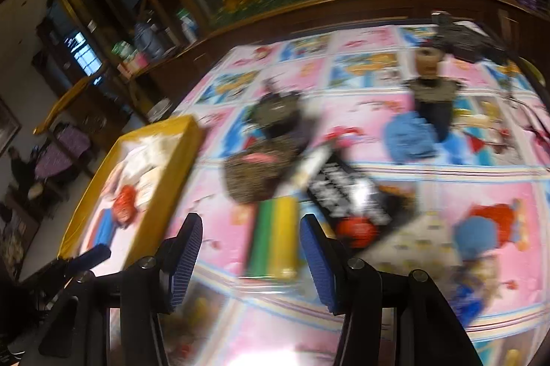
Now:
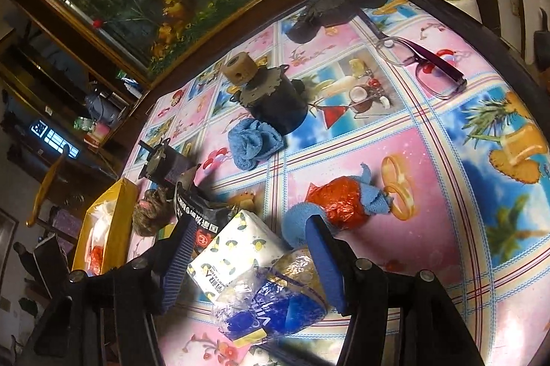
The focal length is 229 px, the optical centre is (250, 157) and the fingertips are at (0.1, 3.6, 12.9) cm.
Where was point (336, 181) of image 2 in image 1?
[500, 206]
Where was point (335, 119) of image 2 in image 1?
[477, 149]
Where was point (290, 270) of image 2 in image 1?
[485, 276]
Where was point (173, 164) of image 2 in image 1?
[298, 122]
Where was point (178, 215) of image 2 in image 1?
[310, 186]
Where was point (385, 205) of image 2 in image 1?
[518, 236]
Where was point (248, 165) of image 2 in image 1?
[400, 159]
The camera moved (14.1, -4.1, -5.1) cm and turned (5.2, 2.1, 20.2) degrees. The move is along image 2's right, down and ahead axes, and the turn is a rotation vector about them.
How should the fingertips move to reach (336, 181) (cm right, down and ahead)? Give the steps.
Match in image 1: (500, 206)
Lens distortion: too large to triangulate
Estimated depth: about 14.6 cm
Right of the camera: about 5.9 cm
Down from the camera: about 1.6 cm
Offset = (right, down, depth) - fingertips = (5.9, 1.6, 14.6) - (0.1, 3.6, 12.9) = (5.8, -2.0, 1.7) cm
Between the fingers? no
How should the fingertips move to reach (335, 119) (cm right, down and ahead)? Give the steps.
Match in image 1: (477, 149)
Lens distortion: too large to triangulate
Estimated depth: about 21.6 cm
Right of the camera: about 8.6 cm
Down from the camera: about -3.8 cm
Offset = (right, down, depth) - fingertips = (8.6, -3.8, 21.6) - (0.1, 3.6, 12.9) = (8.5, -7.4, 8.7) cm
Between the fingers? no
